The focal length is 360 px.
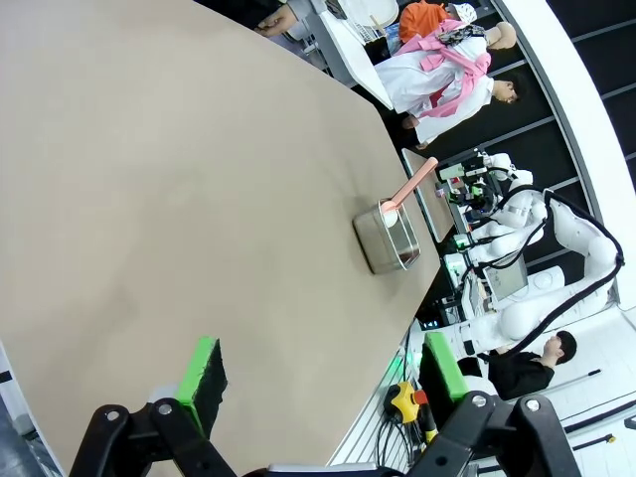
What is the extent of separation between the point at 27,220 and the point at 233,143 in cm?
25.1

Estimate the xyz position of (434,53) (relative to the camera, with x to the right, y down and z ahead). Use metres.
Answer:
(0.669, -1.084, 1.776)

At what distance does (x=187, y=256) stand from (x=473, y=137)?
4815mm

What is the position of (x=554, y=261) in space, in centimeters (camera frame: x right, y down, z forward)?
(319.0, 23.7, 412.7)

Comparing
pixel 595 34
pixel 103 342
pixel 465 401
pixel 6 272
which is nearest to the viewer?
pixel 465 401

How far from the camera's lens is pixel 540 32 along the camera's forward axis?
11.235ft

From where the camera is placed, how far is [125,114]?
0.863ft

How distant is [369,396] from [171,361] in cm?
30.2

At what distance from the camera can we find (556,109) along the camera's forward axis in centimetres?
360.7

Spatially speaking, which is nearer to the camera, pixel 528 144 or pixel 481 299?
pixel 481 299

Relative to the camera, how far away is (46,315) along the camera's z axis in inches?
6.46

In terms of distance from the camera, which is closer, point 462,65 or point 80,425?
point 80,425

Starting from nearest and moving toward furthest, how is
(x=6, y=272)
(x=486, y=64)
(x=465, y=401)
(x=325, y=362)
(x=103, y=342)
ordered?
(x=465, y=401) → (x=6, y=272) → (x=103, y=342) → (x=325, y=362) → (x=486, y=64)

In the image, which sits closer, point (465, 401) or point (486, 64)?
point (465, 401)

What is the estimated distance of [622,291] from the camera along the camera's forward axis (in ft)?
11.241

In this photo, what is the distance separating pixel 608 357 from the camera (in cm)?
289.0

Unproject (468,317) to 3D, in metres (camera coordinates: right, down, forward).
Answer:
(0.911, 0.440, 2.009)

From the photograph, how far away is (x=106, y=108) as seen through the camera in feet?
0.804

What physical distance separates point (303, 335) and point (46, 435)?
0.901 feet

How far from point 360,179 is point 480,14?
4.822 m

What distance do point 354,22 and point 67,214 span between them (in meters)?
1.838

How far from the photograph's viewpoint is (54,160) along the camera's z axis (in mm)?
195

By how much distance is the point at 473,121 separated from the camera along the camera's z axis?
4.286 metres
